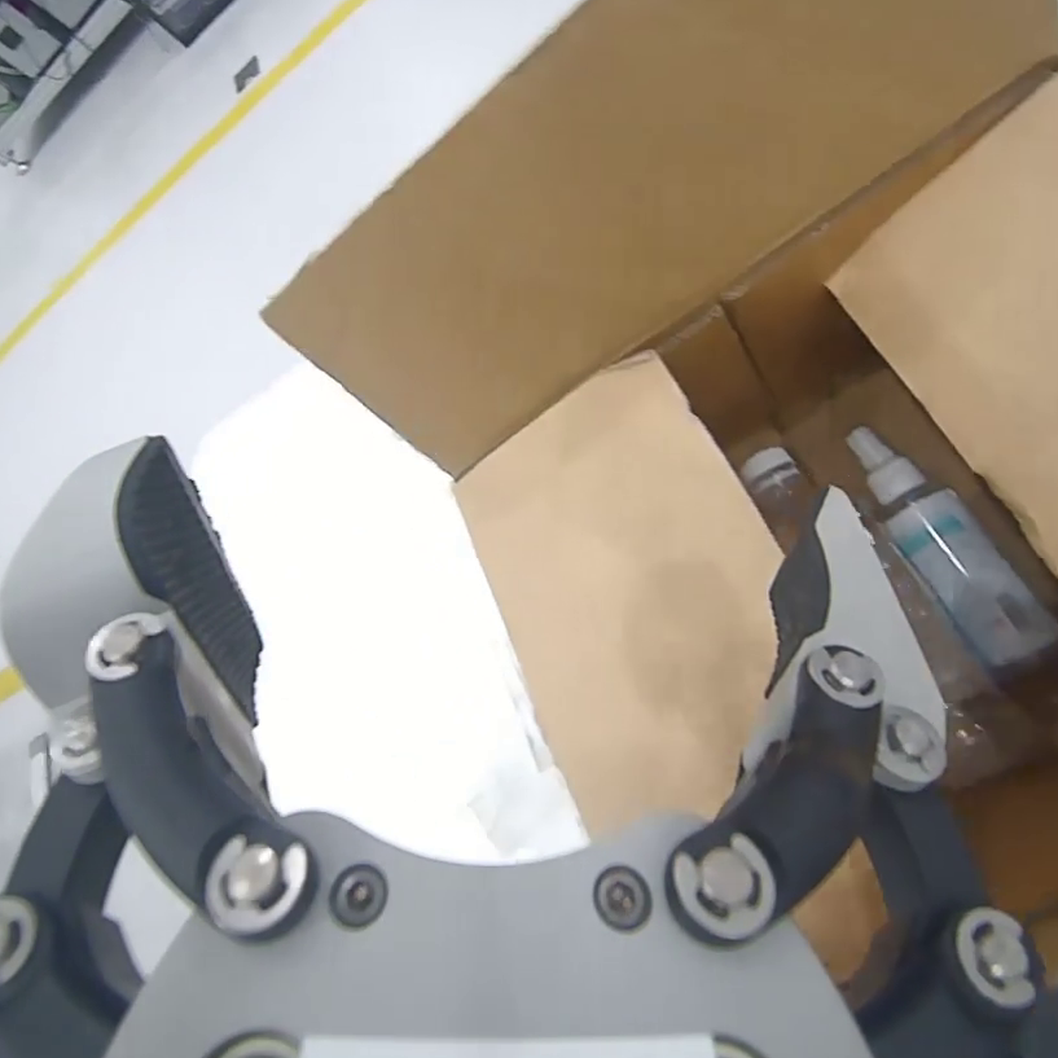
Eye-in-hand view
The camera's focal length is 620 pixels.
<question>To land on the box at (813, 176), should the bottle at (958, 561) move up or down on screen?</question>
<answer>up</answer>
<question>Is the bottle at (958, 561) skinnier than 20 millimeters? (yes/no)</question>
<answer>no</answer>
